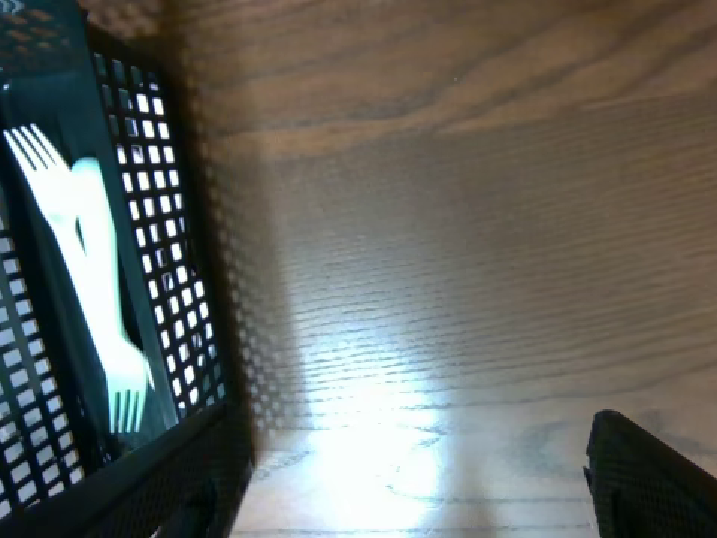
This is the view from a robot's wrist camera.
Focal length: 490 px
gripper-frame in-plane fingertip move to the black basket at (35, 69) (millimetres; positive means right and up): -204, 61
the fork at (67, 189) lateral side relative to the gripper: left
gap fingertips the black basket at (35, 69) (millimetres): 294
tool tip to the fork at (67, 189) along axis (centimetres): 19.4
